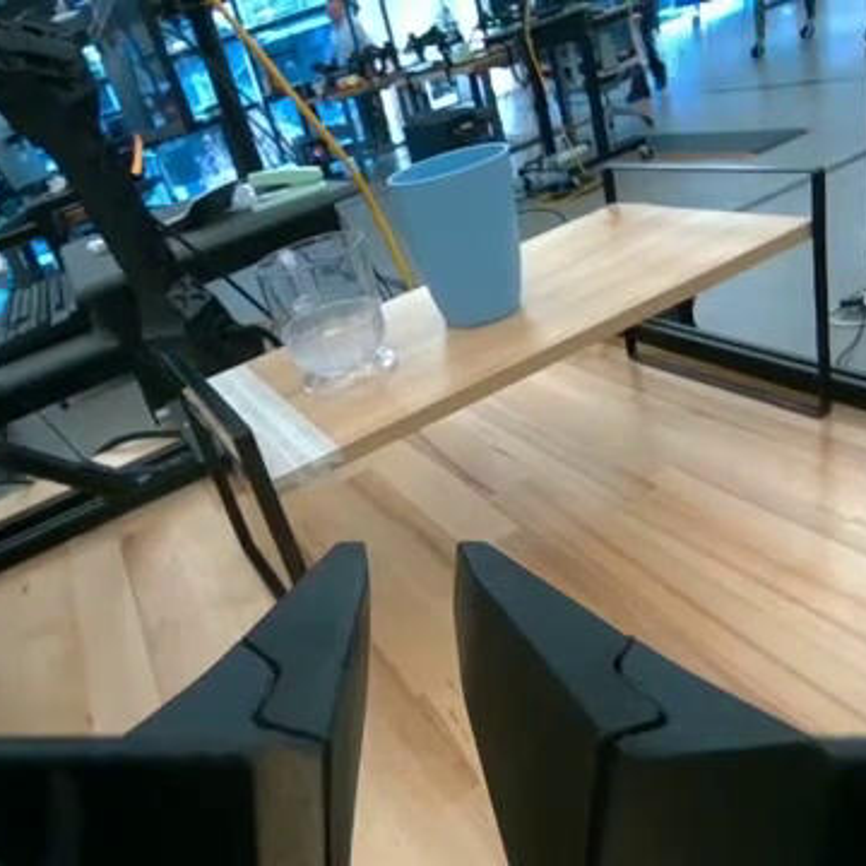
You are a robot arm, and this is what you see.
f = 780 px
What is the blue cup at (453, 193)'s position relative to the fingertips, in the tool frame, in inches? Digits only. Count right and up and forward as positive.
[+2.1, +1.1, +15.8]
